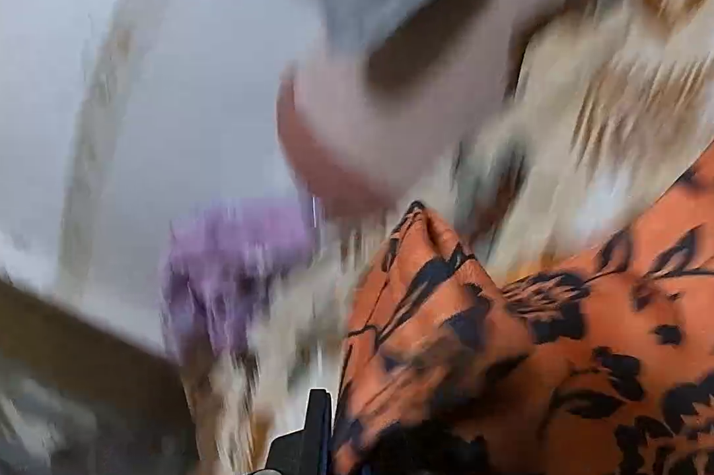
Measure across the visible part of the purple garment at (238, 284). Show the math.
Actual size ≈ 22.3 cm
Edges: (230, 205), (245, 346)
Size in pixels = √((245 - 230)² + (346 - 205)²) = 142 px
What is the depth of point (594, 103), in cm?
26.0
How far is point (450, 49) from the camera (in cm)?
33.9
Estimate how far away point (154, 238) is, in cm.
94.6
